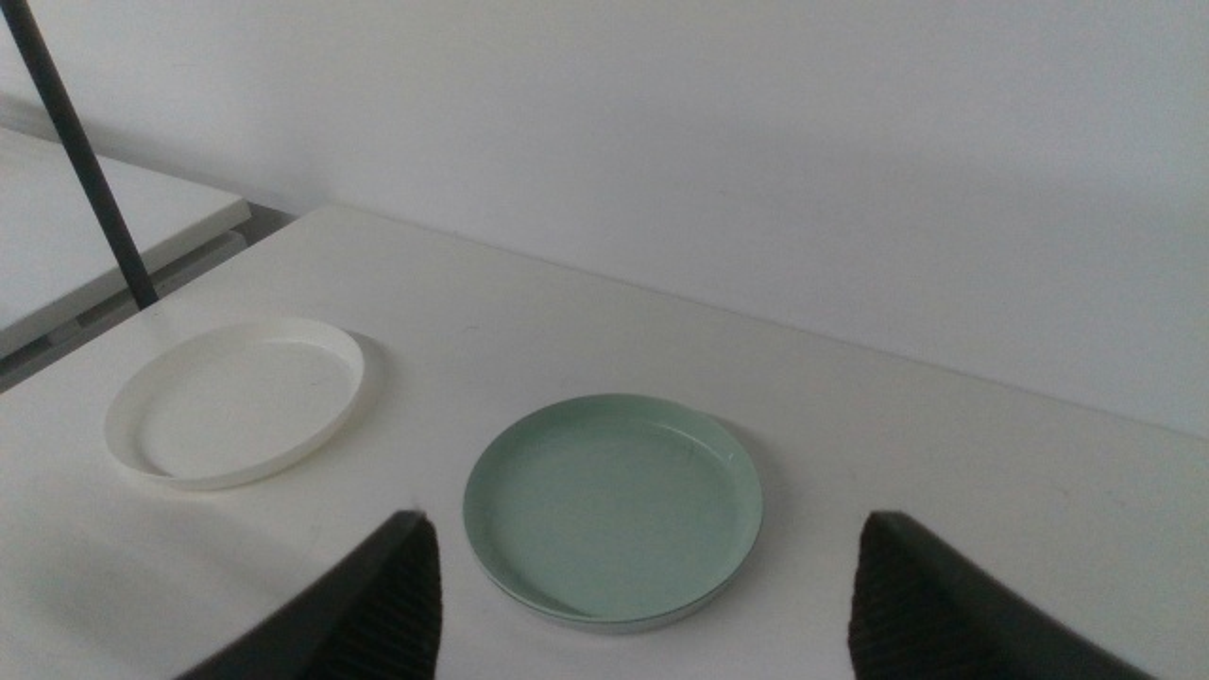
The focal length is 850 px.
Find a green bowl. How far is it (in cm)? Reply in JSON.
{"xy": [614, 509], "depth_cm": 53.4}
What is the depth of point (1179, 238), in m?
0.530
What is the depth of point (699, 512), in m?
0.528
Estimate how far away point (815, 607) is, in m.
0.484
